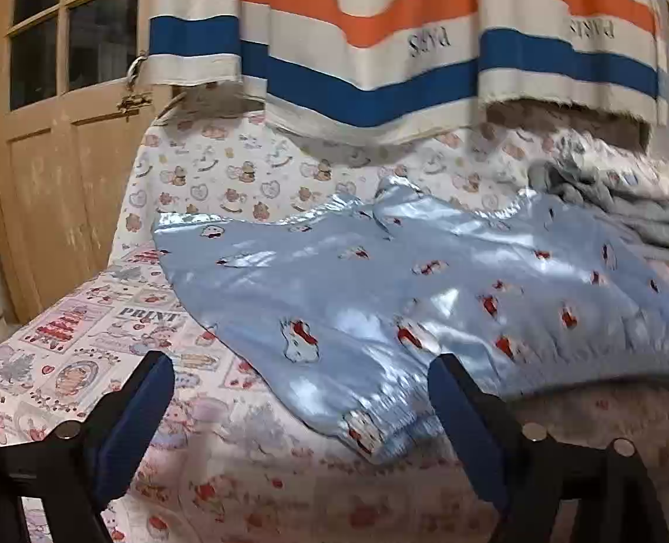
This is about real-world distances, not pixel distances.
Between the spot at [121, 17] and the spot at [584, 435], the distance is 41.9 inches.
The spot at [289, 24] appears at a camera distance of 17.0 inches.
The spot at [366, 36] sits 18.4 inches from the camera.
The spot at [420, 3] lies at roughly 16.1 inches from the camera.
